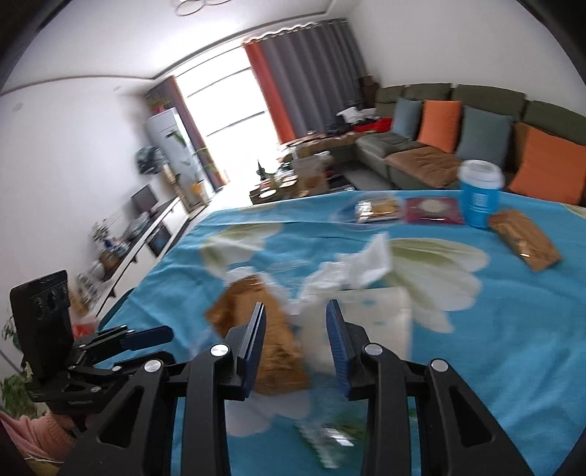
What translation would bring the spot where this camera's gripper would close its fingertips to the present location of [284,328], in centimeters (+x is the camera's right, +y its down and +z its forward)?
(-1.0, 2.0, 3.5)

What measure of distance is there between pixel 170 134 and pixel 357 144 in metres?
2.654

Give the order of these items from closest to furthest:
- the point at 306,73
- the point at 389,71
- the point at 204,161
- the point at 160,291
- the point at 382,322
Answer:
the point at 382,322 → the point at 160,291 → the point at 389,71 → the point at 306,73 → the point at 204,161

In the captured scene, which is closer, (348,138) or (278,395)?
(278,395)

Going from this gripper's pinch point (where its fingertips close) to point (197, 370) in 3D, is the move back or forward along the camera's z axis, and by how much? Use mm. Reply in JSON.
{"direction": "back", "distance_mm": 67}

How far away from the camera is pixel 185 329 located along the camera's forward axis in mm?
239

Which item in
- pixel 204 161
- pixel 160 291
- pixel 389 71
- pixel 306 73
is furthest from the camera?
pixel 204 161

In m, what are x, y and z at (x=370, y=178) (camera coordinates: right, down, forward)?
(0.694, -0.691, 1.922)

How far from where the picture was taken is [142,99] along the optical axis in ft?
8.038

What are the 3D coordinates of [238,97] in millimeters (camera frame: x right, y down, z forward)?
(-938, -2560, 2971)

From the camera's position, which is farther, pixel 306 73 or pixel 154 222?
pixel 306 73

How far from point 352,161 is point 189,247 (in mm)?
2245

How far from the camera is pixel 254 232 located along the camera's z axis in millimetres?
370

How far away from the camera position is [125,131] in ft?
6.911

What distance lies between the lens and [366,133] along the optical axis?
201.7 cm

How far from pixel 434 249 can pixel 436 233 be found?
0.099 ft

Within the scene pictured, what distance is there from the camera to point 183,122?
9.369 ft

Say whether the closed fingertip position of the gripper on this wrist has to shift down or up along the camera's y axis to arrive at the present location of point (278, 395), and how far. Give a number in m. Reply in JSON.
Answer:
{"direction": "down", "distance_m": 0.076}

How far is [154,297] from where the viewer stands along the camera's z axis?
31.7 cm

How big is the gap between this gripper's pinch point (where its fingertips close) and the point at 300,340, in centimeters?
4.7

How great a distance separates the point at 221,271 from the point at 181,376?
257 mm

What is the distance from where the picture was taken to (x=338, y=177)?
1266 mm

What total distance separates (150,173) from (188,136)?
92.0 centimetres

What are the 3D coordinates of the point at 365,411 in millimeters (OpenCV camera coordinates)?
(49, 109, 123)

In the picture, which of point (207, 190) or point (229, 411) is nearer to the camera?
point (229, 411)

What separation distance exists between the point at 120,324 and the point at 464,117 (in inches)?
72.12

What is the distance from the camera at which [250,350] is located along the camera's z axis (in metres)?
0.080
